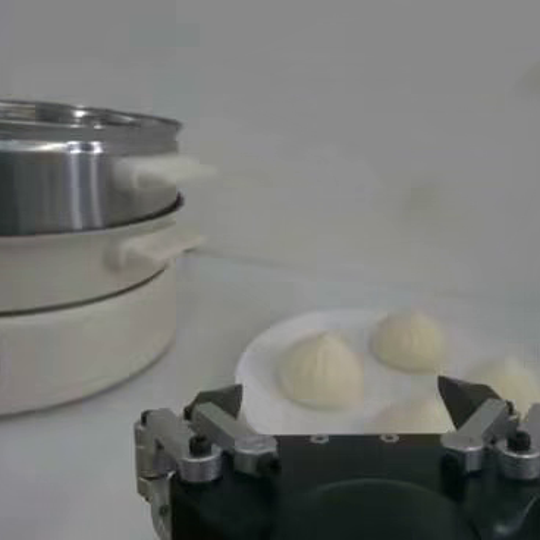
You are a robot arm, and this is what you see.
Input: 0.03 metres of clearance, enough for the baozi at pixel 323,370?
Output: No.
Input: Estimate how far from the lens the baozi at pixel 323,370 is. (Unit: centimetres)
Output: Roughly 44.2 centimetres.
